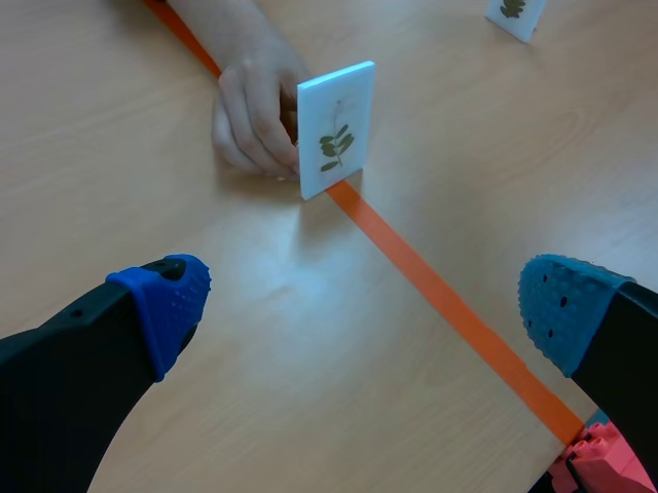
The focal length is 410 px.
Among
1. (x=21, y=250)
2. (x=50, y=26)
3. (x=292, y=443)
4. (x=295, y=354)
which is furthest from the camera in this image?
(x=50, y=26)

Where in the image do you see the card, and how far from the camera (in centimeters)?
(336,129), 27.4 centimeters

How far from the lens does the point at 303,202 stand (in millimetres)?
307

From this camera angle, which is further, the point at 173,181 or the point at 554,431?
the point at 173,181

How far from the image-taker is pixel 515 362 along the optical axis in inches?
10.11

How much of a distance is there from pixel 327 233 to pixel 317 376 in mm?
102

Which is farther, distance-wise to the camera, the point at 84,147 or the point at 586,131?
the point at 586,131

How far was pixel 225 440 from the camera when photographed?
0.742 feet

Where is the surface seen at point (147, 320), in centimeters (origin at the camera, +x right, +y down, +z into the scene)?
(-4.0, 1.4, 8.6)

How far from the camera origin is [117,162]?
316 mm

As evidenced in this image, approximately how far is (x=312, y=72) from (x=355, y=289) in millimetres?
225

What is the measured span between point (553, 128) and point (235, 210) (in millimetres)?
289

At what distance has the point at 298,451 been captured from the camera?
0.226 meters

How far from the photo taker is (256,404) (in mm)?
236

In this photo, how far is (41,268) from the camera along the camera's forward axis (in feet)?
0.883

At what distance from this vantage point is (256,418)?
9.15 inches

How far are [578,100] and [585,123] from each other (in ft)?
0.105

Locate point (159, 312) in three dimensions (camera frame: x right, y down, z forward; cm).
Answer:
(-3.9, 1.3, 9.0)
